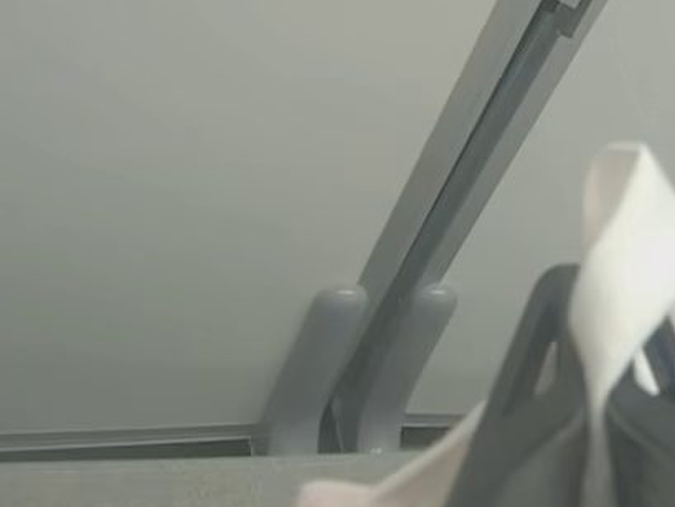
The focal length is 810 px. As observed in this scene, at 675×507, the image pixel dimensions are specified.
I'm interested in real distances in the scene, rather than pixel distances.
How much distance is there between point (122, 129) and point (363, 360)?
0.240 metres

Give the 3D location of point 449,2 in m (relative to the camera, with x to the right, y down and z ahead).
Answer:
(0.062, -0.143, 0.463)

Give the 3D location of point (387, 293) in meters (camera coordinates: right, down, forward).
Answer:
(0.035, 0.028, 0.595)

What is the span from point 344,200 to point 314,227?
28 millimetres

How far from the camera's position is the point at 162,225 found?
1.769 ft

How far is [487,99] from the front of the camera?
49.6 cm

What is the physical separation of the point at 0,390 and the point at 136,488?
315mm

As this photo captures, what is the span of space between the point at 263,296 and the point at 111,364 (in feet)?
0.343

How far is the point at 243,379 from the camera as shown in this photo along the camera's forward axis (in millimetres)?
636

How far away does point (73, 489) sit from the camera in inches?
12.12

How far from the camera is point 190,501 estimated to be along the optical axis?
311mm

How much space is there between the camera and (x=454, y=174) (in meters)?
0.532

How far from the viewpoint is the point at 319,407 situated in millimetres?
636

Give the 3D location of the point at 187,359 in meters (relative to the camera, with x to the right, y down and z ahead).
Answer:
(-0.097, 0.072, 0.618)

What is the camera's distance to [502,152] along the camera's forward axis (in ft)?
1.685

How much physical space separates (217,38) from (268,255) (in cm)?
16.1

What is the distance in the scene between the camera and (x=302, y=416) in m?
0.639
